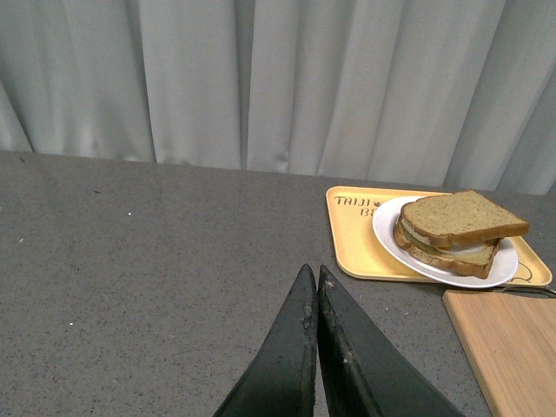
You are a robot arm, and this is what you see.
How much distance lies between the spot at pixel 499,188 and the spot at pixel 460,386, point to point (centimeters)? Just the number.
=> 50.8
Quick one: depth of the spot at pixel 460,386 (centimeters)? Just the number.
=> 35.3
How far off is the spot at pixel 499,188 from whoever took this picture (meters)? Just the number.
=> 0.715
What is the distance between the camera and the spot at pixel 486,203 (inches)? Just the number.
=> 20.0
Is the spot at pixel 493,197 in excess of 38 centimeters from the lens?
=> Yes
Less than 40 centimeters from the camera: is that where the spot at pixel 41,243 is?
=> No
